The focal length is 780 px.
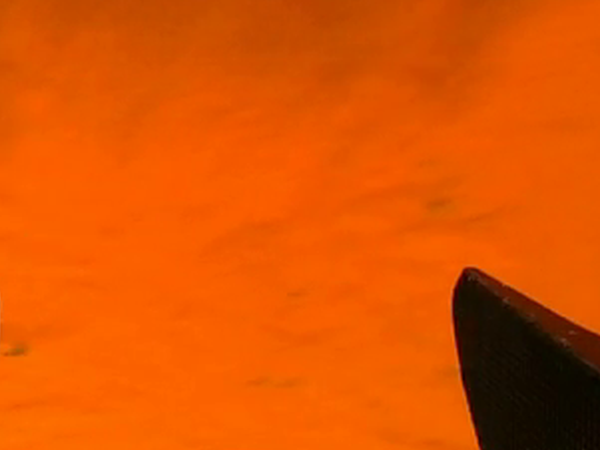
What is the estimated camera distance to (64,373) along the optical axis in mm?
204

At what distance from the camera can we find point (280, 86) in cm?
15.5

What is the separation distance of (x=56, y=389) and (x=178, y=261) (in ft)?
0.187

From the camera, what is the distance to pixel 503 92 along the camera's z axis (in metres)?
0.170

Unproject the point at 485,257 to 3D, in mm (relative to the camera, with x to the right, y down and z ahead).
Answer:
(48, 8, 208)

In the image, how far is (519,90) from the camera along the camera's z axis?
6.71 inches

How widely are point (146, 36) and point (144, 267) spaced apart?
0.062 meters

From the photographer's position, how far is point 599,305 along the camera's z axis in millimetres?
235

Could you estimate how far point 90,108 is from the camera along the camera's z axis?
0.148m

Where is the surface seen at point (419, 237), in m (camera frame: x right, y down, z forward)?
(0.029, 0.003, 0.197)

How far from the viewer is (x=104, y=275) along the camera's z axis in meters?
0.182

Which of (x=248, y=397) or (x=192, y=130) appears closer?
(x=192, y=130)

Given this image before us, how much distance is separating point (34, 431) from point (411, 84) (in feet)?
0.471

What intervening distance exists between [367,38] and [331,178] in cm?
3.6

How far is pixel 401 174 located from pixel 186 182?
49mm

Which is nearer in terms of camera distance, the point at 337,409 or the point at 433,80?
the point at 433,80

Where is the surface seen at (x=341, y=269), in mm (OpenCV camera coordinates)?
(10, 11, 199)

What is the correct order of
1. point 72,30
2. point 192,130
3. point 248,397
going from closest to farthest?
point 72,30 → point 192,130 → point 248,397

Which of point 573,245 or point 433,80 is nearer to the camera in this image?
point 433,80

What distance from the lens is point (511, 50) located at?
162 millimetres

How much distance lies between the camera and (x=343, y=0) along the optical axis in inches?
5.69

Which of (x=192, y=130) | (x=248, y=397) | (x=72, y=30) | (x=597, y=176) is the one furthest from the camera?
(x=248, y=397)

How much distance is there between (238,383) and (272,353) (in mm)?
15
